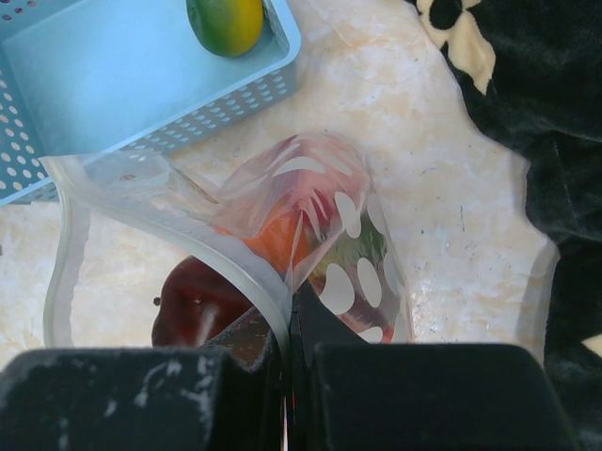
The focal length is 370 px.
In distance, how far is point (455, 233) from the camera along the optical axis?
13.68 inches

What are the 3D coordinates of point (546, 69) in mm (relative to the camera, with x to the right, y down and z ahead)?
(179, -115, 265)

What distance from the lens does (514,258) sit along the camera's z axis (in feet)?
1.122

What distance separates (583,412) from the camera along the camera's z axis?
0.943ft

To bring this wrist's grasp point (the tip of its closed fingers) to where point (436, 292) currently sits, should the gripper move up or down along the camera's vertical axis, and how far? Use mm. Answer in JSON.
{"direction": "down", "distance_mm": 41}

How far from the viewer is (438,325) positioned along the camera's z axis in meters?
0.348

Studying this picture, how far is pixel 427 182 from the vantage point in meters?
0.350

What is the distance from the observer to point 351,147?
1.165 ft

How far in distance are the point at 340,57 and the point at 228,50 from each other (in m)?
0.109

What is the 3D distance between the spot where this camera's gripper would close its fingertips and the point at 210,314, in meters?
0.055

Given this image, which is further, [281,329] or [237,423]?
[281,329]

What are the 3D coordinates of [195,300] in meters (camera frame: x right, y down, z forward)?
(-0.052, 0.035, 0.181)

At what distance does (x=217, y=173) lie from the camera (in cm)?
37.0

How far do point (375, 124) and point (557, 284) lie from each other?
214 millimetres

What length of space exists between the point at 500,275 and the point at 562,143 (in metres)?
0.126

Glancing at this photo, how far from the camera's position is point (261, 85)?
30.5 cm

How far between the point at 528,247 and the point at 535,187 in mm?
62

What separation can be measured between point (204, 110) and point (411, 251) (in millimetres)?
224

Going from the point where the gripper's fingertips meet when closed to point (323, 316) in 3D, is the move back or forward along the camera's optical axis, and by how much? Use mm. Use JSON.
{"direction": "back", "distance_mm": 52}

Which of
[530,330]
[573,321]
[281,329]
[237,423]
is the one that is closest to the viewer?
[237,423]

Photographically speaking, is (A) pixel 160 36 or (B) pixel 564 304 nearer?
(B) pixel 564 304

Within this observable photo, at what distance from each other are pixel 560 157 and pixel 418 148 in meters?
0.114

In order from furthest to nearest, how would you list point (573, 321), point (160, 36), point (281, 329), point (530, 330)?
point (160, 36)
point (530, 330)
point (573, 321)
point (281, 329)

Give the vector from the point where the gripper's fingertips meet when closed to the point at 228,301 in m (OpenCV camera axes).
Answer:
(-0.032, 0.015, 0.030)

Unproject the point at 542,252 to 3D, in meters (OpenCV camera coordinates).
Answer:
(0.225, 0.022, 0.339)

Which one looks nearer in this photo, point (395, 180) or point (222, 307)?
point (222, 307)

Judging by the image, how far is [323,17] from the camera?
0.362 meters
